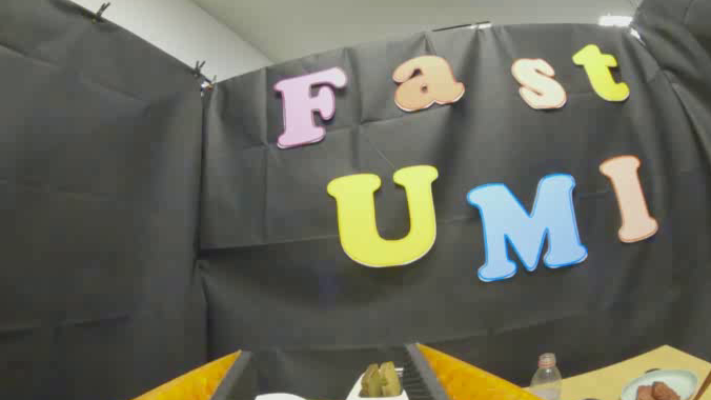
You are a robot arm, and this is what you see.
The estimated depth of the surface at <472, 268> from the camera is 38 inches.
Of the surface at <224, 155> and the surface at <346, 347>, nearest the camera position is the surface at <346, 347>.
The direct distance between the surface at <224, 155> and the surface at <346, 347> works out to 39 inches.
From the viewpoint of this photo, the surface at <199, 77> is 59 inches away.
By my estimate, the surface at <260, 34> is 111 inches from the camera.
